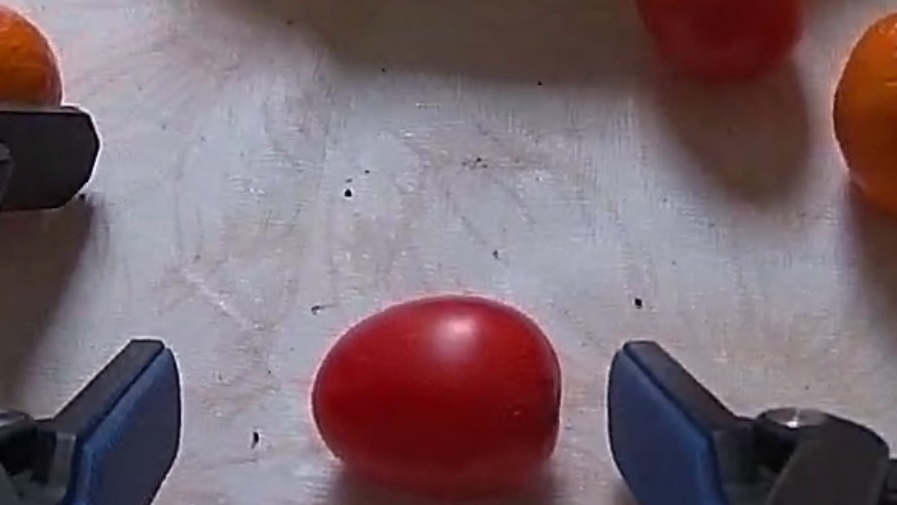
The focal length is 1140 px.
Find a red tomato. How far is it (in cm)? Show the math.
Position in the image: (440, 399)
Endpoints: (312, 397), (560, 397)
Size in pixels = 560 - 312 = 248 px
Actual size ≈ 3.6 cm
Depth = focal length × actual size / size in pixels = 1140 × 3.6 / 248 = 16.5 cm
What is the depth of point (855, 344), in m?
0.169
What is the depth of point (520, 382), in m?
0.152
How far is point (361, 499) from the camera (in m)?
0.165
